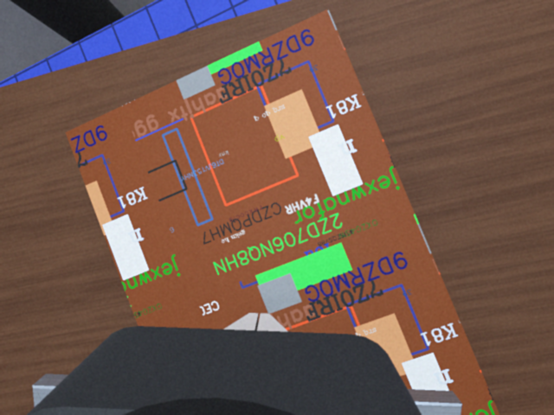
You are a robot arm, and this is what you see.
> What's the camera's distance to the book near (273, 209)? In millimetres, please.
151 mm
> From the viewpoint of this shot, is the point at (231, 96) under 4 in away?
no
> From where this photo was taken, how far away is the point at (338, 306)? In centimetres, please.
14.8 cm
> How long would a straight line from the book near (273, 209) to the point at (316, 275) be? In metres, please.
0.039 m
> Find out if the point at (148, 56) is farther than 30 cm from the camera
no
